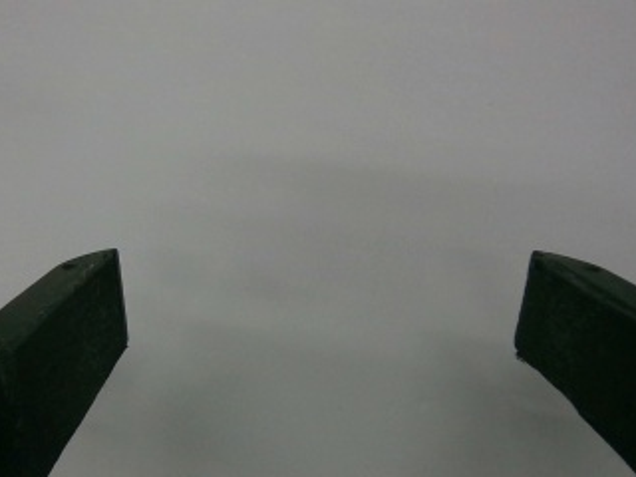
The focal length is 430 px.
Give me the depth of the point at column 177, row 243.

About 13.0 cm

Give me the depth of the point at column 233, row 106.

About 16.8 cm

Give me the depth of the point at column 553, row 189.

About 14.6 cm

